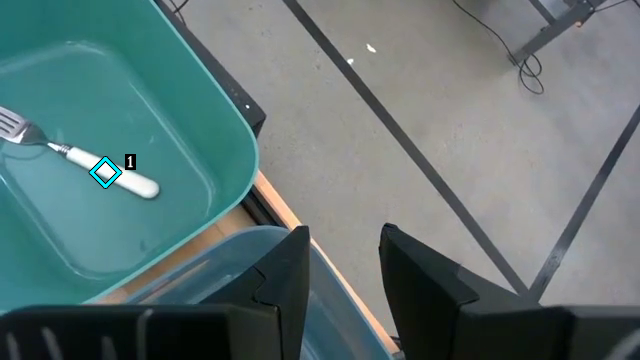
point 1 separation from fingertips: 29 centimeters
